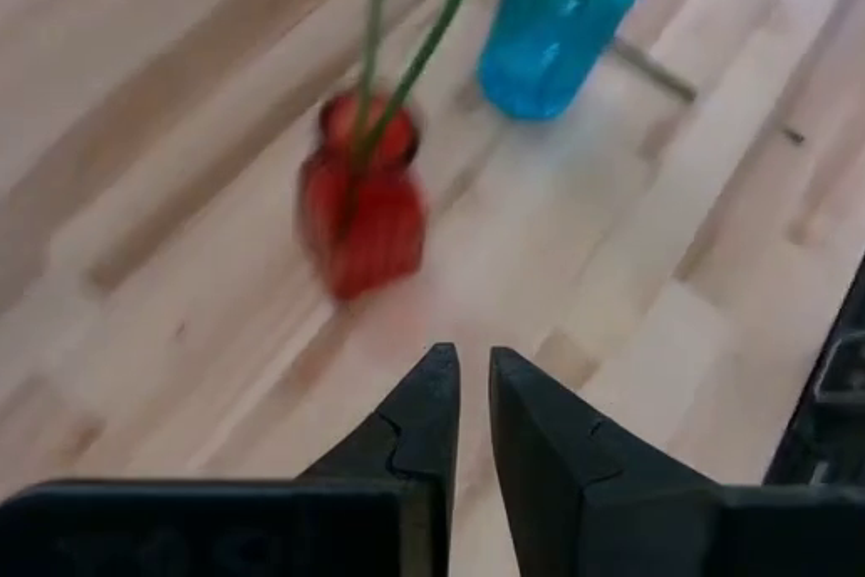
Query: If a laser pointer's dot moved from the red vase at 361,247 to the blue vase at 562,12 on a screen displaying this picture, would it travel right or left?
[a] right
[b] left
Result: [a] right
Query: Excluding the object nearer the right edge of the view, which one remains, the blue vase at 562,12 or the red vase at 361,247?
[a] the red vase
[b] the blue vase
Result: [a] the red vase
